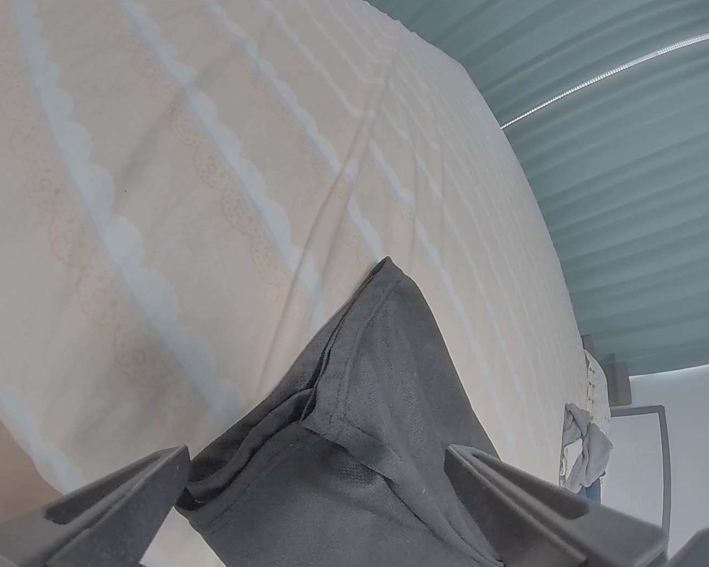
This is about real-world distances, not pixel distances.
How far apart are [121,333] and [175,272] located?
1.36 inches

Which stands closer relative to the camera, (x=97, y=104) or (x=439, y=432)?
(x=97, y=104)

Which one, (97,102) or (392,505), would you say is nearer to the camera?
(97,102)

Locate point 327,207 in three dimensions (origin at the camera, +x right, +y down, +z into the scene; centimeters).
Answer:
(-1.7, -5.0, 18.1)

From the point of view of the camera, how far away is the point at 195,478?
0.085 meters

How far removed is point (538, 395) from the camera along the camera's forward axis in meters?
0.440

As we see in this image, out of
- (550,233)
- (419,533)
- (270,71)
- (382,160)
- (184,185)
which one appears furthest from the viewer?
(550,233)

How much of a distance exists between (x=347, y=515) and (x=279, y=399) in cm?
7.7

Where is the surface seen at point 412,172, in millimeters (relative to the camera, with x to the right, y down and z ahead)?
(62, -115, 287)

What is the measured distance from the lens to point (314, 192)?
0.586ft

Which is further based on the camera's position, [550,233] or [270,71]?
[550,233]

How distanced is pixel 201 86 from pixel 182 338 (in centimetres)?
15.3

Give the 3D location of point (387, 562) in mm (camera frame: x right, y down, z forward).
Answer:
(28, 174, 128)

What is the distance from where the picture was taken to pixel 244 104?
6.28 inches

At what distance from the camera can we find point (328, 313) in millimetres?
159

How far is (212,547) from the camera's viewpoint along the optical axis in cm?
7.8

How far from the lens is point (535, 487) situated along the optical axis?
0.185 feet

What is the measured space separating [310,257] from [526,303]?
472 millimetres

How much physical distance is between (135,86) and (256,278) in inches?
5.17

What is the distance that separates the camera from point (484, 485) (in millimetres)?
65

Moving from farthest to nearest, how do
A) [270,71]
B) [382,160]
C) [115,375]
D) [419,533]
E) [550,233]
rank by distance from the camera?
1. [550,233]
2. [382,160]
3. [270,71]
4. [419,533]
5. [115,375]

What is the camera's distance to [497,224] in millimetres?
469

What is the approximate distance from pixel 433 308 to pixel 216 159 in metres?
0.197
